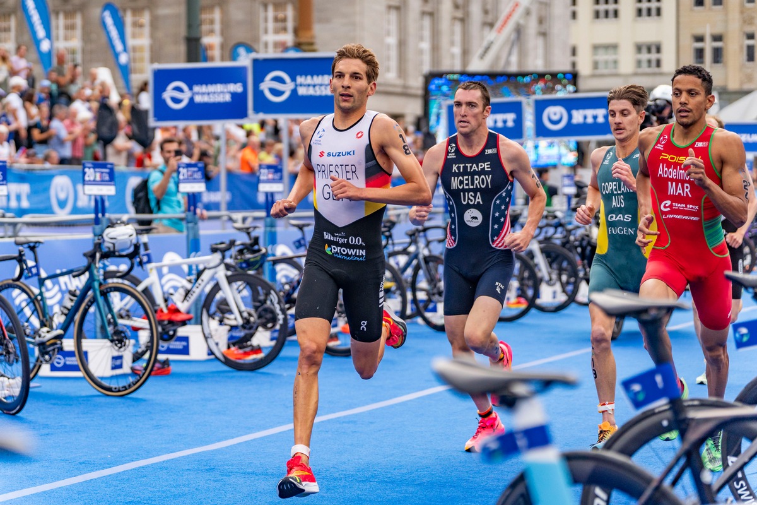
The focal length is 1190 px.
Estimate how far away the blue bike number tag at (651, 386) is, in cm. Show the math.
Endpoints: (627, 395), (675, 379)
True size ≈ 15.3 cm
Size in the image = √((675 - 627)² + (395 - 379)²) = 51 px
Distance = focal length × true size / size in the image = 1190 × 15.3 / 51 = 357.0 cm
